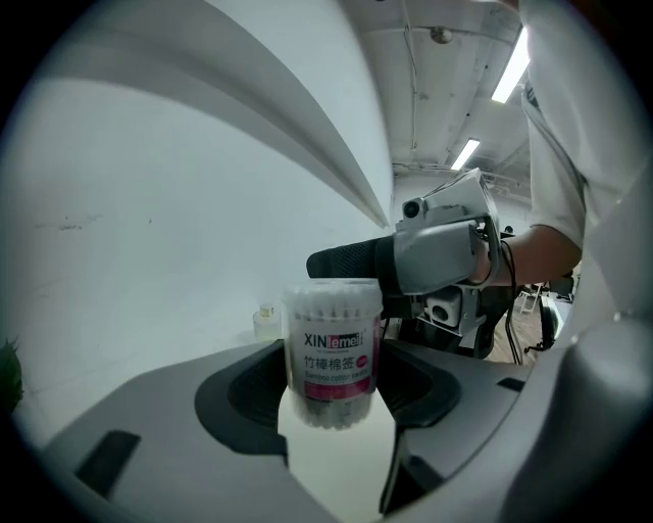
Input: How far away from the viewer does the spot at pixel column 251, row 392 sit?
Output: 6.3 centimetres.
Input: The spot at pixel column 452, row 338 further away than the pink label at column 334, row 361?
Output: Yes.
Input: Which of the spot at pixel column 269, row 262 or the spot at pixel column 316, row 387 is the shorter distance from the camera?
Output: The spot at pixel column 316, row 387.
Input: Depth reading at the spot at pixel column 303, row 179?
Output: 68.1 centimetres.
